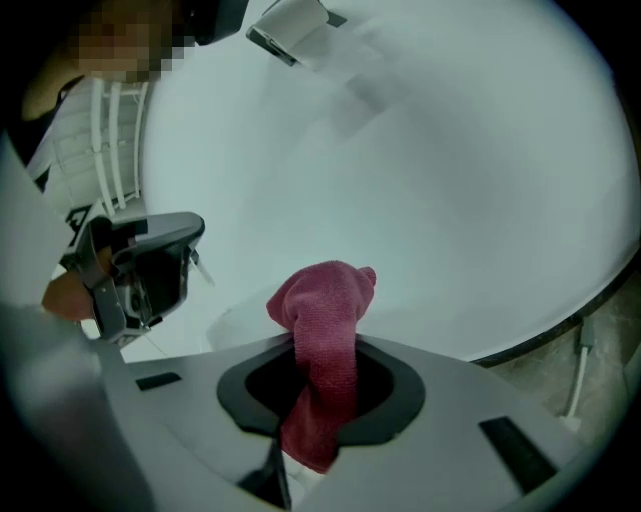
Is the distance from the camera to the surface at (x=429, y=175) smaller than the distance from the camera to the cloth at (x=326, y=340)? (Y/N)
N.
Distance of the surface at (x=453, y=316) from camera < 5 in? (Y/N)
N.
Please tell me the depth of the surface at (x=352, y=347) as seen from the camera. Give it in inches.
Around 3.0 in.
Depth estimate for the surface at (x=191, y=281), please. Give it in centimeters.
Around 107.9 cm.
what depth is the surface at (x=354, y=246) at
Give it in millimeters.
Around 326 mm.
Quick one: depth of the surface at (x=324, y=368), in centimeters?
Around 6.7 cm.
